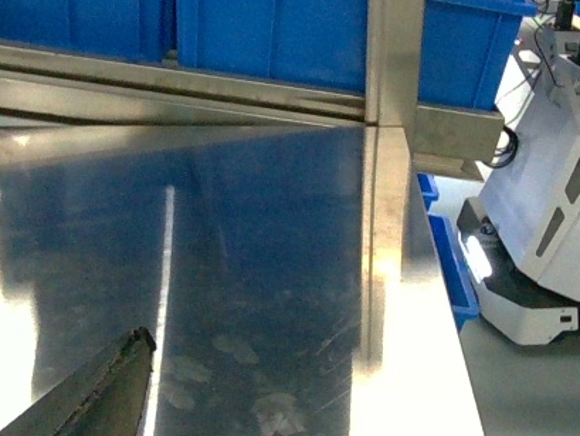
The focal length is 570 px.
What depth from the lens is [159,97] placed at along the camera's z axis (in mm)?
772

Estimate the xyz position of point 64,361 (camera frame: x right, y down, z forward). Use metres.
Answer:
(-0.151, 0.097, 0.391)

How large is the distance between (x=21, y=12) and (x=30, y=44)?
0.202ft

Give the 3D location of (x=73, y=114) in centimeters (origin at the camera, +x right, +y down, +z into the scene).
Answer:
(-29.0, -13.9, 77.9)

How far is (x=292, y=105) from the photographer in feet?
2.58

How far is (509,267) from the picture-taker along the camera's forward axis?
156.7 centimetres

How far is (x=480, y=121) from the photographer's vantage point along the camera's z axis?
2.564ft

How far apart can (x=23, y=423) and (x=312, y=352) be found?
321 millimetres

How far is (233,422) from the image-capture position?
341 millimetres

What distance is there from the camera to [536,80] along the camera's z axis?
1.40 meters

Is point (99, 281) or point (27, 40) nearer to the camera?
point (99, 281)

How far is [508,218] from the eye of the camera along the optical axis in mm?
1570

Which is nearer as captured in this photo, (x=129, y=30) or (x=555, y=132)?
(x=129, y=30)

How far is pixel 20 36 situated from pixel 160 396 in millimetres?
693

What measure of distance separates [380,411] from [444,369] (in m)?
0.06

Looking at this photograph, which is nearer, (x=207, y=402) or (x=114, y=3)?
(x=207, y=402)

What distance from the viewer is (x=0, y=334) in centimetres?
41.7
